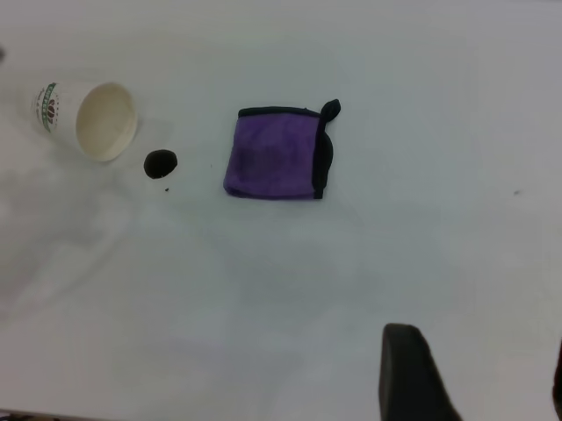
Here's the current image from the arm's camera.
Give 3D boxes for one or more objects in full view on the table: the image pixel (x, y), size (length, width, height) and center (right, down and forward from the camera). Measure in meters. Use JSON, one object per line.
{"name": "white paper cup", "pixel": [98, 120], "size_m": [0.091, 0.066, 0.088], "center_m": [-0.216, -0.108, 0.598]}

